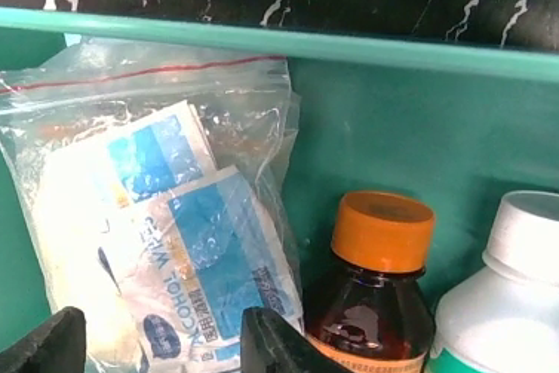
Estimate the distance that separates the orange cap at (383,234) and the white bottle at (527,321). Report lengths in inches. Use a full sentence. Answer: distance from the orange cap at (383,234) to the white bottle at (527,321) is roughly 1.7 inches
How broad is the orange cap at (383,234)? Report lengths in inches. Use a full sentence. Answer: The real width of the orange cap at (383,234) is roughly 1.1 inches.
